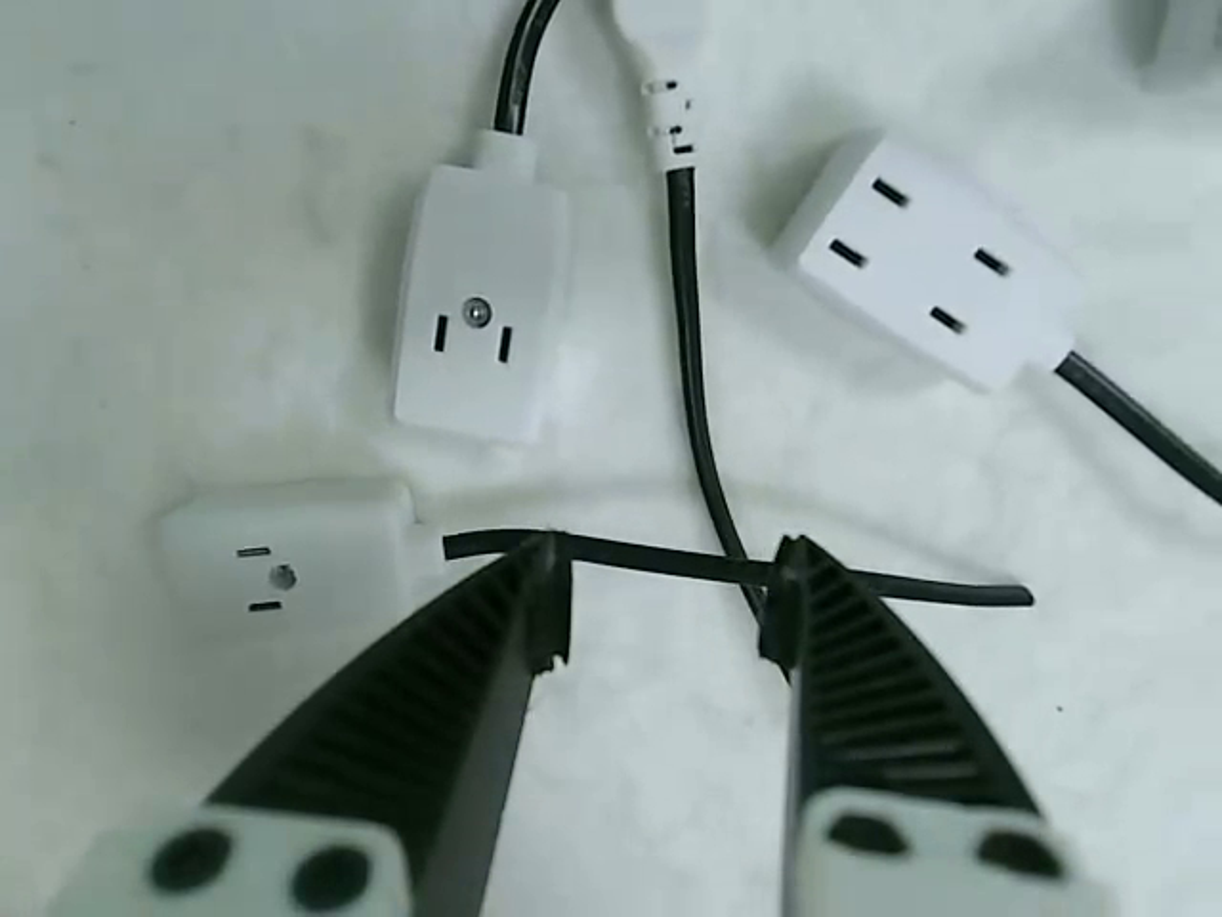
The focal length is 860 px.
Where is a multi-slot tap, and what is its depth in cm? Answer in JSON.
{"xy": [930, 258], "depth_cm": 15.2}
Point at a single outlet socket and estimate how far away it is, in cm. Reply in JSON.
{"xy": [476, 308], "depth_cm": 16.0}
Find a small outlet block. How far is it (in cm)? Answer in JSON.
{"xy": [285, 551], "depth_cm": 17.5}
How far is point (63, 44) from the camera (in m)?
0.17
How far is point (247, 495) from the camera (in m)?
0.18
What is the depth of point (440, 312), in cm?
16.0
